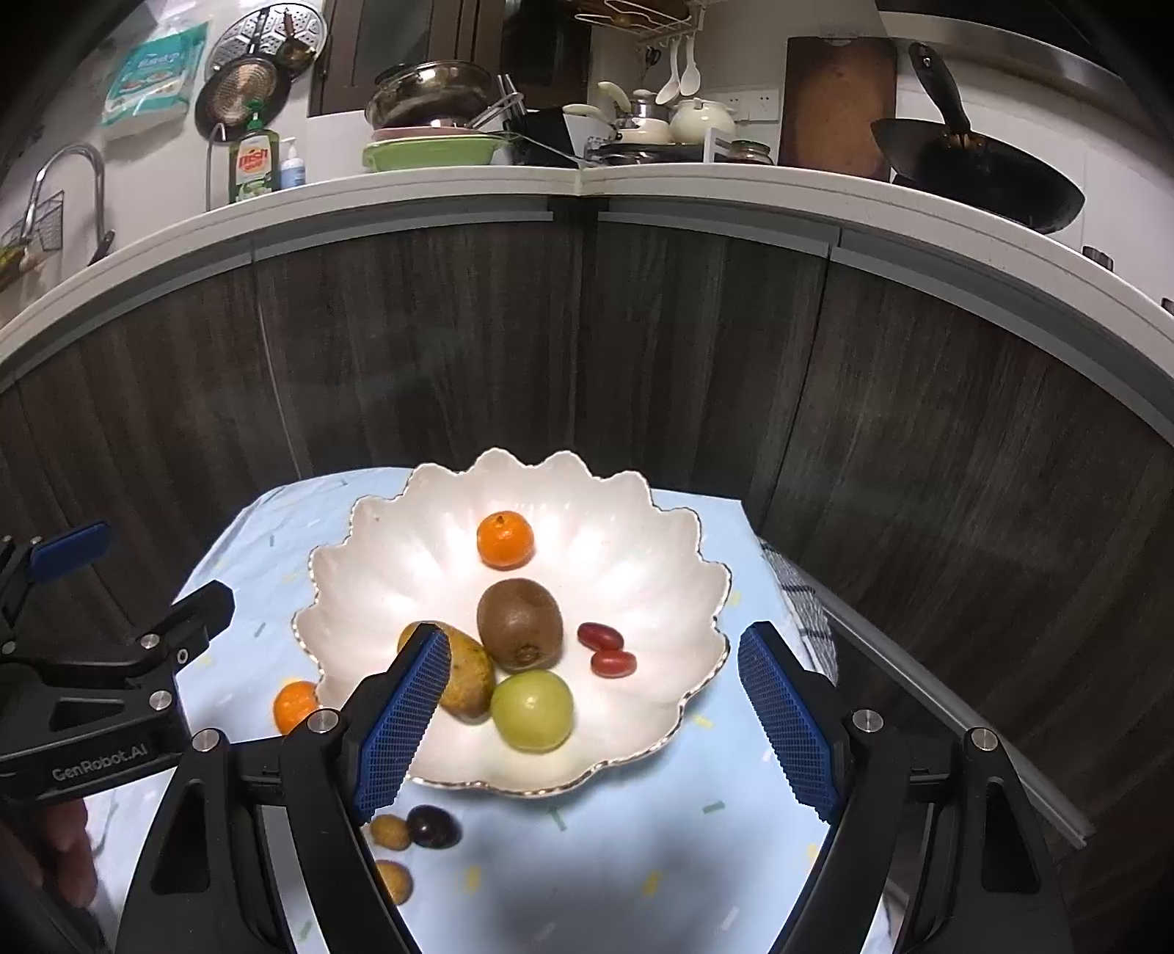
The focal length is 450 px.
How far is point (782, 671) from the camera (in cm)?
8.9
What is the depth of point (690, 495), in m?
0.458
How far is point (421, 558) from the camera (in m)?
0.349
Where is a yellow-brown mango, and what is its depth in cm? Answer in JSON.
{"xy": [470, 679], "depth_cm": 24.5}
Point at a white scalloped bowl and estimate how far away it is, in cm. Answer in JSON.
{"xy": [661, 588], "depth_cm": 32.5}
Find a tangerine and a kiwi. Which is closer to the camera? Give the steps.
Tangerine: at (505, 540), depth ~ 34.6 cm
Kiwi: at (519, 624), depth ~ 26.3 cm
Depths: 26.3 < 34.6
Closer to the camera: kiwi
